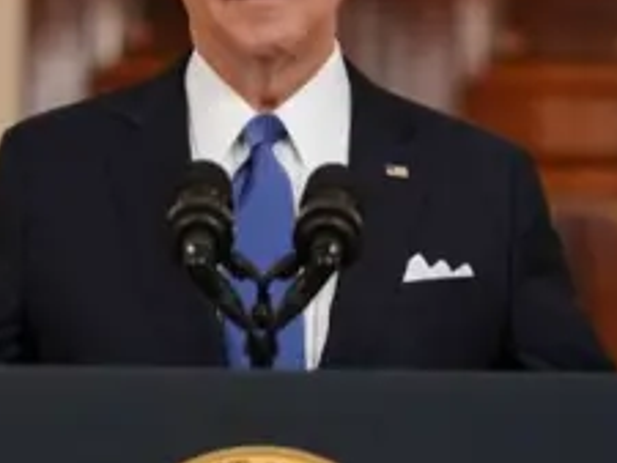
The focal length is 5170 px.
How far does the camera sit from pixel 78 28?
35.5 feet

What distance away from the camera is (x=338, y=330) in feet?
14.7

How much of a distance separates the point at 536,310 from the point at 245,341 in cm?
52

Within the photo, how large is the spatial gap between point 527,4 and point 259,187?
20.8 feet

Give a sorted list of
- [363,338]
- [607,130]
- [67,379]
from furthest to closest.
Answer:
[607,130] → [363,338] → [67,379]

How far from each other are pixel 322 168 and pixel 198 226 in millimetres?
209

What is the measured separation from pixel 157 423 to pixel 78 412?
7cm

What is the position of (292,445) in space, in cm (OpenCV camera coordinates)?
(-1, 15, 356)

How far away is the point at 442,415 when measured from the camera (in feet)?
11.9

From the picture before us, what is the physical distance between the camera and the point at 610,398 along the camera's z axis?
144 inches

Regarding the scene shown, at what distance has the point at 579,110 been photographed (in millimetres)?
10832

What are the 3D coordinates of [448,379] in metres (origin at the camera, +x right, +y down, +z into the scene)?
(0.10, 0.10, 3.63)

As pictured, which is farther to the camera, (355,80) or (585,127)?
(585,127)

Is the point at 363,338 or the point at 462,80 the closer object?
the point at 363,338

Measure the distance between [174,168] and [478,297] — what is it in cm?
33

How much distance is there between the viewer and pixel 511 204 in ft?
15.6

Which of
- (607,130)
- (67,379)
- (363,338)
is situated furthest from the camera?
(607,130)

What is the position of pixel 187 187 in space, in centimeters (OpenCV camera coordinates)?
(-9, -3, 404)

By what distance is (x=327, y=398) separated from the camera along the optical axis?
3588 mm

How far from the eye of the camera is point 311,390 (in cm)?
359

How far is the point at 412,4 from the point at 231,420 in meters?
7.37

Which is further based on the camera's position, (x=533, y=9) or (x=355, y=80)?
(x=533, y=9)

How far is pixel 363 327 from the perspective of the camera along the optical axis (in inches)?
177
